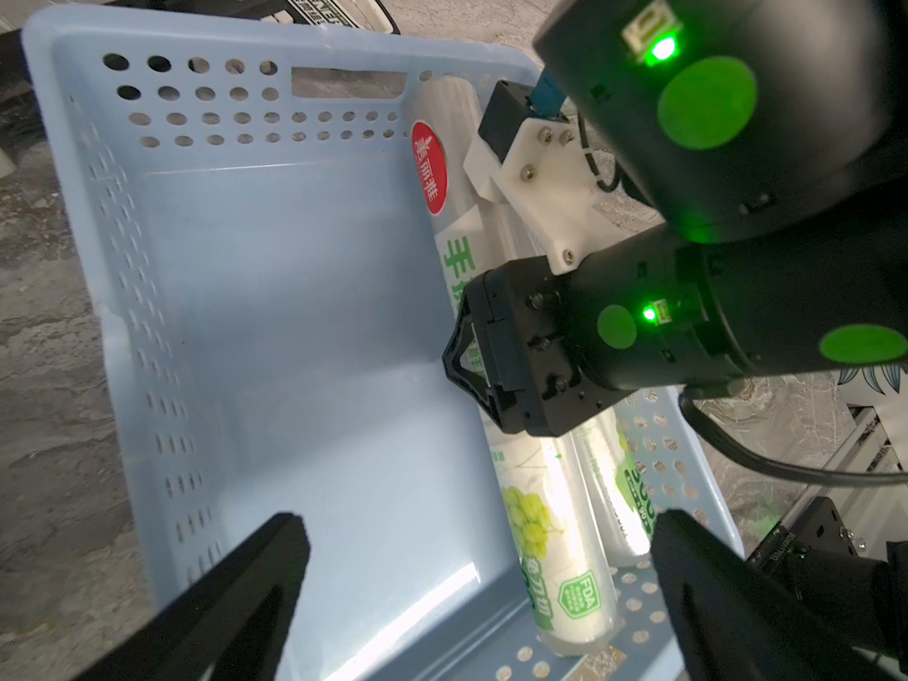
Prompt: Looking at this photo directly, which side of the picture is the light blue basket @ (256, 249) on, left or right?
Response: left

Prompt: Would a gripper nudging the light blue basket @ (256, 249) straight to the image's vertical midline push it right or left?
Response: right

